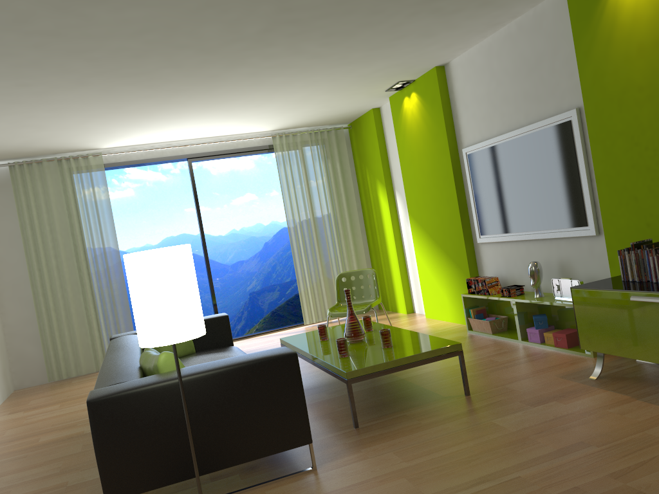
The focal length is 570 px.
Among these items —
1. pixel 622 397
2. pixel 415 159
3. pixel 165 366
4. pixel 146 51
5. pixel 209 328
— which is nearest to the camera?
pixel 165 366

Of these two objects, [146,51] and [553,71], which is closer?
[146,51]

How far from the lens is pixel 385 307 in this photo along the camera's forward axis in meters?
7.83

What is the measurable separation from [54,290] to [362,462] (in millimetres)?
5076

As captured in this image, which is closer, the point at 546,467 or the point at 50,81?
the point at 546,467

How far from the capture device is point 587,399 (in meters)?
3.26

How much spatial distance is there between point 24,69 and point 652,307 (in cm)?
421

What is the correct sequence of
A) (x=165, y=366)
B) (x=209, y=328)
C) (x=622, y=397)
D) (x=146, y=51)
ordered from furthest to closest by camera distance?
(x=209, y=328) > (x=146, y=51) > (x=622, y=397) > (x=165, y=366)

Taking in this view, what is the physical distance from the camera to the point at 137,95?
4.93m

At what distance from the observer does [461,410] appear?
11.3ft

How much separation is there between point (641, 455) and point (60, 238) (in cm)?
623

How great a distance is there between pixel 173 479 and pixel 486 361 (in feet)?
8.55

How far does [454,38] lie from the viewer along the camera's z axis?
15.9 ft

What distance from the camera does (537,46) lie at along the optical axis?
14.6ft

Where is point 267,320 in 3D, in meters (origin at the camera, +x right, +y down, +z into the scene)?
(-1.49, 1.75, 13.71)

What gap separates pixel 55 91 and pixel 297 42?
6.34 ft

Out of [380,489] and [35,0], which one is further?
[35,0]

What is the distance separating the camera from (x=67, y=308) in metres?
6.70

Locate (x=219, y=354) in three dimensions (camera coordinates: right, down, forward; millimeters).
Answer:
(-885, 859, 4575)

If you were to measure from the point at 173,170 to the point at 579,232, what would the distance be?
10.7 meters

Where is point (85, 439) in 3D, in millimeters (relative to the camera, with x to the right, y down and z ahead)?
(-1775, 1404, 4158)

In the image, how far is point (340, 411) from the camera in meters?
3.79

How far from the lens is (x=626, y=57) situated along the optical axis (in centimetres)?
358
